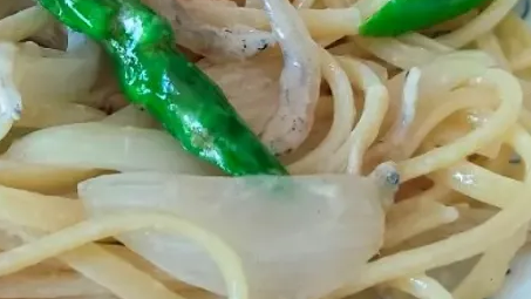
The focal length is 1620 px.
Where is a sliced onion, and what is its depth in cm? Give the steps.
Pixel: (254, 226)
Edges: (86, 205), (381, 243)
Apparent size = √((381 - 86)² + (243 - 205)²) = 297 px
Physical size ≈ 5.3 cm
Depth = focal length · physical size / apparent size = 1620 · 5.3 / 297 = 28.9 cm
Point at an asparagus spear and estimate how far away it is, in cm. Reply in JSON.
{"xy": [123, 29], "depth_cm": 30.1}
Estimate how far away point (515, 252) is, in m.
0.305
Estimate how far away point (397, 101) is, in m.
0.326
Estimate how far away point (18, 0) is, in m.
0.332
